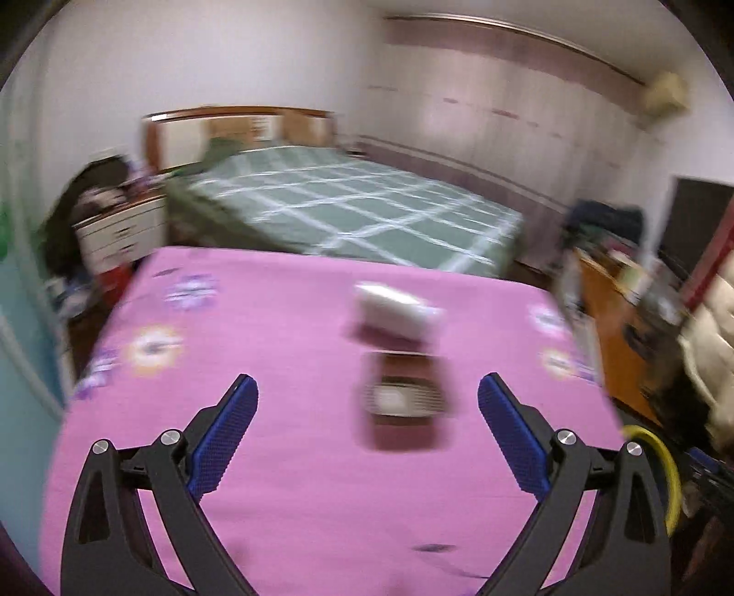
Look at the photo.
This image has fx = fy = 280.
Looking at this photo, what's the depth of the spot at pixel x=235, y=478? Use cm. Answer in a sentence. The camera is separated from the spot at pixel x=235, y=478 by 16 cm.
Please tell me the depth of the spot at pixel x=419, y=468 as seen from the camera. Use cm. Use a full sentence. The distance from the camera to the spot at pixel x=419, y=468 comes out to 19 cm.
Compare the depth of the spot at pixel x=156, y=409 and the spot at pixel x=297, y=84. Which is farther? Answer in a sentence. Of the spot at pixel x=156, y=409 and the spot at pixel x=297, y=84, the one farther from the camera is the spot at pixel x=297, y=84.
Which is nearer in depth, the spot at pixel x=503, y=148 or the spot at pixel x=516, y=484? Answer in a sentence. Of the spot at pixel x=503, y=148 and the spot at pixel x=516, y=484, the one in front from the camera's view is the spot at pixel x=516, y=484.
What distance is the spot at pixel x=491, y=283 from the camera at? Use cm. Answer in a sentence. The estimated depth of the spot at pixel x=491, y=283 from the camera is 42 cm.
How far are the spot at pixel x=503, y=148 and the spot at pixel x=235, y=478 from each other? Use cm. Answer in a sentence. In the real scene, the spot at pixel x=503, y=148 and the spot at pixel x=235, y=478 are separated by 309 cm, point to point.
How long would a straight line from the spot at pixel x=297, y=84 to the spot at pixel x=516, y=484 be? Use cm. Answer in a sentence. The 3D distance between the spot at pixel x=297, y=84 and the spot at pixel x=516, y=484 comes to 296 cm.
